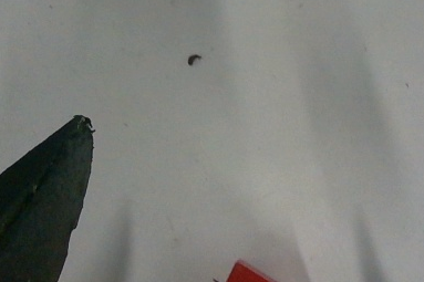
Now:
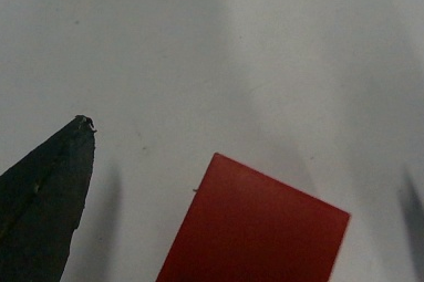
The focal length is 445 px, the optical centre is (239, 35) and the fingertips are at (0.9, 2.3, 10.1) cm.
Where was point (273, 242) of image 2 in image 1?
out of view
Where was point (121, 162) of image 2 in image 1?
[154, 249]
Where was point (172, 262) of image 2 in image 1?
out of view
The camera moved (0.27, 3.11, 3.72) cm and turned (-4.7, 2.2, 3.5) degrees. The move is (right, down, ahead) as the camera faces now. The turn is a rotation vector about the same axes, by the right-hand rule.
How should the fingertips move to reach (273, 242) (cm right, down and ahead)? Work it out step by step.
Same point in image 1: out of view, so can't triangulate
Depth by eye ≈ 9.0 cm
Right of the camera = (x − centre x) × depth / focal length = (273 − 239) × 9.0 / 445 = 0.7 cm
Down from the camera = (y − centre y) × depth / focal length = (242 − 35) × 9.0 / 445 = 4.2 cm
From the fingertips = (right, down, depth) − fingertips = (0.7, 4.2, 9.0) − (0.9, 2.3, 10.1) = (-0.2, 1.9, -1.1) cm
Would the fingertips close on that exact spot? maybe
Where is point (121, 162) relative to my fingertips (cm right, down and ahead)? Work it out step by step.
Same point in image 1: (154, 249)
Lens distortion: small
Without the rotation = (154, 249) rotated by (4.7, -2.2, -3.5) degrees = (151, 212)
Shift in y = 212 − 162 = 50 px
Pixels from centre = 212 − 35 = 177 px
Depth = (focal length × move down − pixels from centre × move ahead) / shift = (445 × 3.11 − 177 × 3.72) / 50 = (1383.95 − 658.44) / 50 = 725.51 / 50 = 14.5 cm
Right of the camera = (x − centre x) × depth / focal length = (121 − 239) × 14.5 / 445 = -3.8 cm
Down from the camera = (y − centre y) × depth / focal length = (162 − 35) × 14.5 / 445 = 4.1 cm
From the fingertips = (right, down, depth) − fingertips = (-3.8, 4.1, 14.5) − (0.9, 2.3, 10.1) = (-4.7, 1.8, 4.4) cm
Would the fingertips close on that exact spot? no
